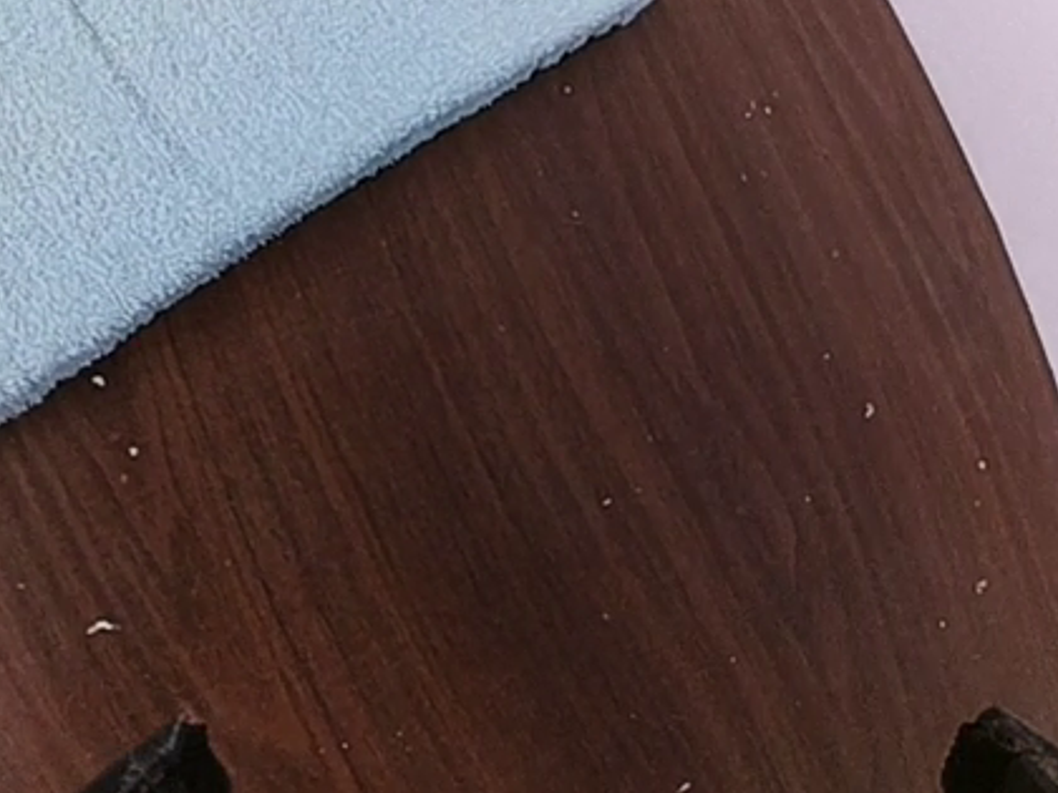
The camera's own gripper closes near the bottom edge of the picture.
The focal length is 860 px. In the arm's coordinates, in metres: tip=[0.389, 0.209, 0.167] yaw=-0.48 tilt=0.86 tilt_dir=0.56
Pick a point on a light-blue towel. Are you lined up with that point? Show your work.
Light-blue towel: pixel (74, 76)
Going straight down, the gripper lands at: (314, 661)
Offset right in the image ≈ -0.089 m
Offset up in the image ≈ 0.158 m
Image right, in the arm's axes = (cos(yaw), sin(yaw)) = (cos(-0.48), sin(-0.48)) = (0.887, -0.462)
Image up, in the arm's axes = (-sin(yaw), cos(yaw)) = (0.462, 0.887)
Move = offset right × image right + offset up × image up = -0.089 × (0.887, -0.462) + 0.158 × (0.462, 0.887) = (-0.006, 0.181) m
New position = tip + move = (0.389, 0.209) + (-0.006, 0.181) = (0.383, 0.390) m
Length of the move = √((-0.006)² + 0.181²) = 0.181 m
Lined up (within 0.02 m)? 0.181 ≥ 0.02, so no
